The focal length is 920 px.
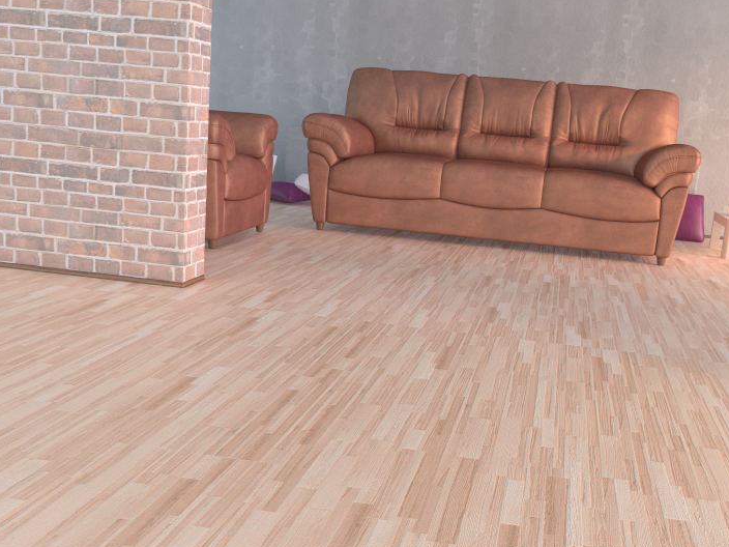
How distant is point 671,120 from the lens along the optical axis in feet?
18.0

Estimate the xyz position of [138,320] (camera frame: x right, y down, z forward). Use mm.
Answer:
(-700, 148, 2901)

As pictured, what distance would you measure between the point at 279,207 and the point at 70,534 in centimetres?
489

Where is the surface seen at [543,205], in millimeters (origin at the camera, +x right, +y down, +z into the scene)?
(977, -371, 4994)

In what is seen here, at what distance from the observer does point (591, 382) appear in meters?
2.54

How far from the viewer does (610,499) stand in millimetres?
1734

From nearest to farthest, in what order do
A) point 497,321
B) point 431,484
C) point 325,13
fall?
point 431,484 < point 497,321 < point 325,13

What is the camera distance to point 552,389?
246 cm

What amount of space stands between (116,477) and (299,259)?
8.50ft

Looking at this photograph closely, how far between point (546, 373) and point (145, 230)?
1.62 meters

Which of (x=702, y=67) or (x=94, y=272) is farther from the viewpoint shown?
(x=702, y=67)

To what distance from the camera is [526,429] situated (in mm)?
2114

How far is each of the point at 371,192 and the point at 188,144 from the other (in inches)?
75.4

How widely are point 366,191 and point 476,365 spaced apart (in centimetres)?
265

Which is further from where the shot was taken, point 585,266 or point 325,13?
point 325,13

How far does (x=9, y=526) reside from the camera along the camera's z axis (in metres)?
1.49

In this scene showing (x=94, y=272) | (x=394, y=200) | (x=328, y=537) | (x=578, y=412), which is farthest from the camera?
(x=394, y=200)

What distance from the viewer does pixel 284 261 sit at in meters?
4.17

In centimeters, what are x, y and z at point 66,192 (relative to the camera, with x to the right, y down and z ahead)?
(-109, -30, 348)

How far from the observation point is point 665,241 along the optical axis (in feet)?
16.0

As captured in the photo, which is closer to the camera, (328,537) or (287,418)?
(328,537)

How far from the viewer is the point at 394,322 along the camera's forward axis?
3.11 meters

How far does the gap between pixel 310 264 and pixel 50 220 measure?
1126mm
